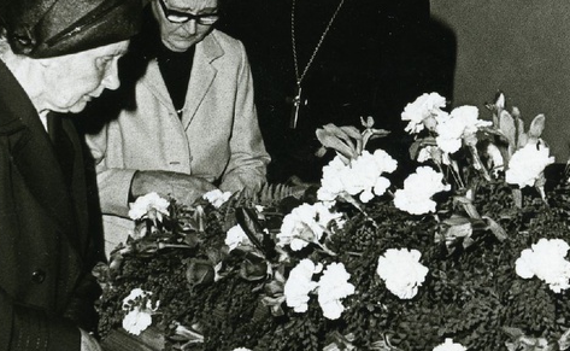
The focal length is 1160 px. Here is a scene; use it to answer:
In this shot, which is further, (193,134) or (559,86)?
(559,86)

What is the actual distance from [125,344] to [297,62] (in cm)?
194

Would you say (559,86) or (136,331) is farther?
(559,86)

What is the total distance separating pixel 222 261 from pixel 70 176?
0.38 meters

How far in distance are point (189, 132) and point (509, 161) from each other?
1.65m

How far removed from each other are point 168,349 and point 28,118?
1.92 feet

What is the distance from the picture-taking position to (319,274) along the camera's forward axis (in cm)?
215

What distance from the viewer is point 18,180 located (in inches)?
90.6

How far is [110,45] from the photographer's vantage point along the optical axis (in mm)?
2284

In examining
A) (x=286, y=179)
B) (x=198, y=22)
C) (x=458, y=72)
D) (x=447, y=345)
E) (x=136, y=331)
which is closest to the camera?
(x=447, y=345)

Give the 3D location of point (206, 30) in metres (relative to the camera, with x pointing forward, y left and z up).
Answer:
(3.34, 0.22, 0.41)

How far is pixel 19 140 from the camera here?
7.46 feet

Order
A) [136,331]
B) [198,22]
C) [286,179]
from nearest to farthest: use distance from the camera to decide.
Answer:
[136,331], [198,22], [286,179]

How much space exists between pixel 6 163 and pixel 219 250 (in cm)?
46

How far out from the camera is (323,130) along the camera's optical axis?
2.30 metres

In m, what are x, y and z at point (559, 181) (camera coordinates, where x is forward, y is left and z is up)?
(2.14, -0.51, -0.01)

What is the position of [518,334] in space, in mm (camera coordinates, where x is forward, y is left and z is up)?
(1781, -363, -247)

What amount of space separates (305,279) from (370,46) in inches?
91.4

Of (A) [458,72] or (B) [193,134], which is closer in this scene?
(B) [193,134]

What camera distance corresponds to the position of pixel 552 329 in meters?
1.79

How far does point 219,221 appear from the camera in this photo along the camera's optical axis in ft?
8.42

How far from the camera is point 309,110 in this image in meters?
4.26

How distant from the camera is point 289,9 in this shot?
4.37 metres
